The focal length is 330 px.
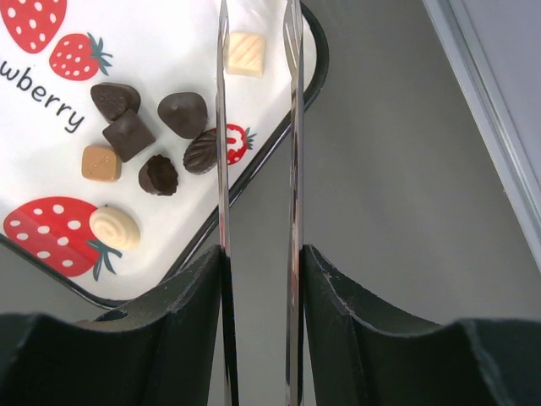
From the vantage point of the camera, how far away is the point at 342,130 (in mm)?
252

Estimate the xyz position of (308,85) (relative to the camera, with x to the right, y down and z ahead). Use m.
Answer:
(0.027, -0.085, 0.234)

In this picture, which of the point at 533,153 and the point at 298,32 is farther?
the point at 533,153

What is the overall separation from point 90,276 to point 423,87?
0.965 ft

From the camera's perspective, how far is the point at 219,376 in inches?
11.07

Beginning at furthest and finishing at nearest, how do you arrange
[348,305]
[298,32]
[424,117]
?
1. [424,117]
2. [298,32]
3. [348,305]

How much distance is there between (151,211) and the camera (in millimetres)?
252

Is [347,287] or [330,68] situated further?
[330,68]

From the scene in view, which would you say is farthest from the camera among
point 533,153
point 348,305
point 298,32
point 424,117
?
point 533,153

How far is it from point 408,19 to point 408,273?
0.647ft

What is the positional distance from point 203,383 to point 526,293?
0.998 ft

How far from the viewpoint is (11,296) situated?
26.2 centimetres

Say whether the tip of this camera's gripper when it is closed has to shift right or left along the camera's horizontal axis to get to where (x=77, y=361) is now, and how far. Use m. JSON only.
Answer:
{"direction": "left", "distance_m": 0.019}

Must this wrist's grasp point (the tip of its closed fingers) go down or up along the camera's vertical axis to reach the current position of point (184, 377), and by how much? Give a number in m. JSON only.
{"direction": "down", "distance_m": 0.019}

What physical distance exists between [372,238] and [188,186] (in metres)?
0.15

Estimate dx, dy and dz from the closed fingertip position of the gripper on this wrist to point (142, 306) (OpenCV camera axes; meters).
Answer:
(-0.027, 0.004, -0.070)

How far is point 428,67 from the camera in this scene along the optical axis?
0.814ft

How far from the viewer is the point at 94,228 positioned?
0.24 metres

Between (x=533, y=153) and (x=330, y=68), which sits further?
(x=533, y=153)

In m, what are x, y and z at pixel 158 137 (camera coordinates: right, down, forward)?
(-0.082, -0.050, 0.243)

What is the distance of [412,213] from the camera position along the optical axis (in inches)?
10.45

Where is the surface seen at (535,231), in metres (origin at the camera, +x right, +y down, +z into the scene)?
(0.225, 0.022, 0.278)

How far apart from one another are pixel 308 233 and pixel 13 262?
0.23 m

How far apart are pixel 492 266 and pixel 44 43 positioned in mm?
388

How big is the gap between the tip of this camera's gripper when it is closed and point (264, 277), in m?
0.12

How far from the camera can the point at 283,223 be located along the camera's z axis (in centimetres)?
26.2

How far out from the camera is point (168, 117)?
0.23m
